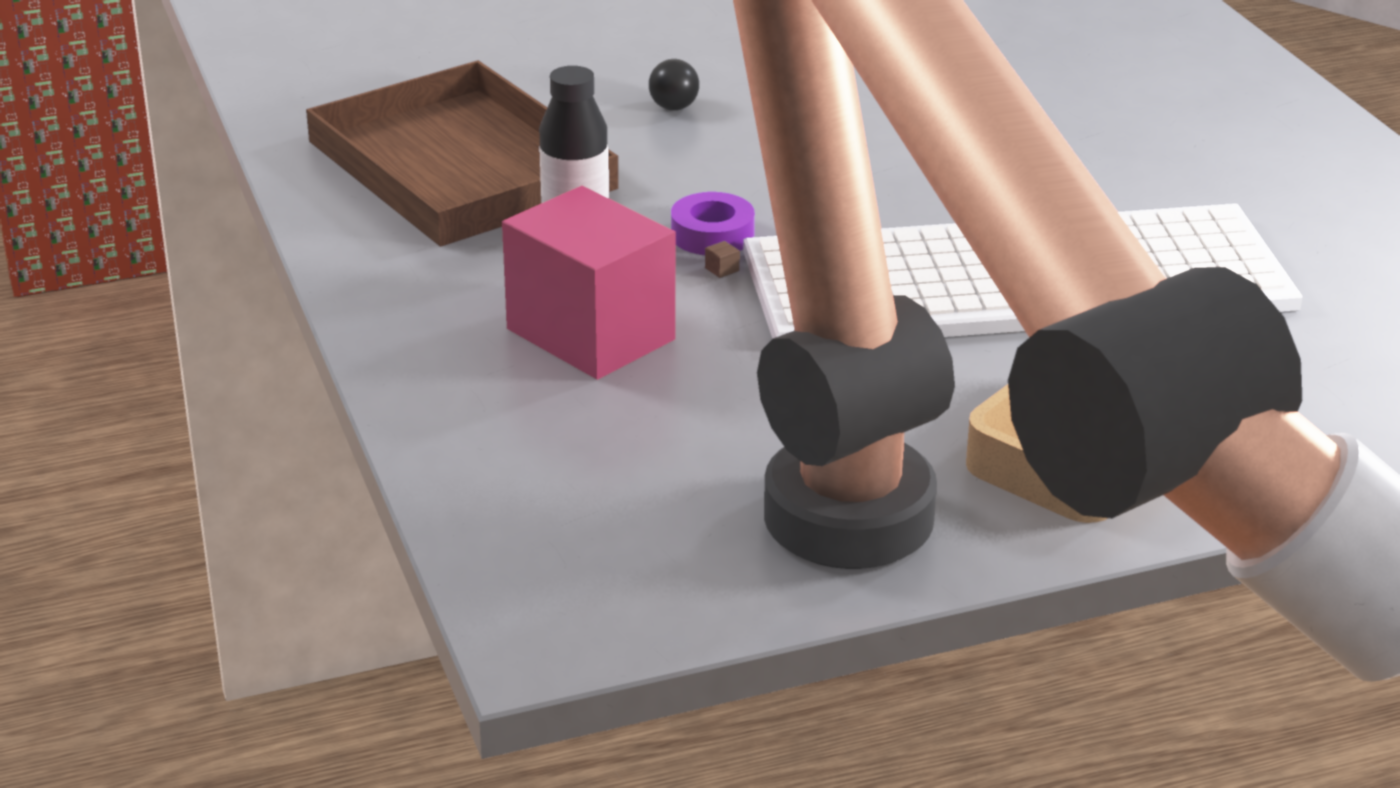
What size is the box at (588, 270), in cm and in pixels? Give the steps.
True span ≈ 12.7 cm
Edges: (588, 188), (588, 374)
Span in pixels = 374 − 188 = 186 px
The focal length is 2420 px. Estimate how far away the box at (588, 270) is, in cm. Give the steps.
Depth = focal length × true span ÷ span in pixels = 2420 × 12.7 ÷ 186 = 165.2 cm
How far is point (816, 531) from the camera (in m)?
1.38
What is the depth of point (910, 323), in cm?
135.7
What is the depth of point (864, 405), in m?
1.33
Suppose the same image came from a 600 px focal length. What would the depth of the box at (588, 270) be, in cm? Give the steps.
Depth = focal length × true span ÷ span in pixels = 600 × 12.7 ÷ 186 = 41.0 cm
